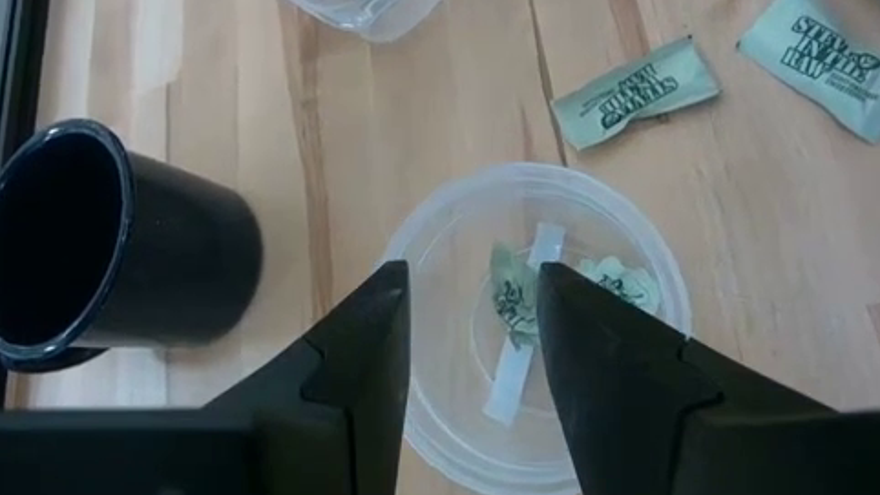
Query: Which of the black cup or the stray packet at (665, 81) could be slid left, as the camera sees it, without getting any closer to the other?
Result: the black cup
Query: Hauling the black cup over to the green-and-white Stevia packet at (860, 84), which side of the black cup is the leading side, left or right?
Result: right
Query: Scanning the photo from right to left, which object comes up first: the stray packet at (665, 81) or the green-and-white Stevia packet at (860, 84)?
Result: the green-and-white Stevia packet
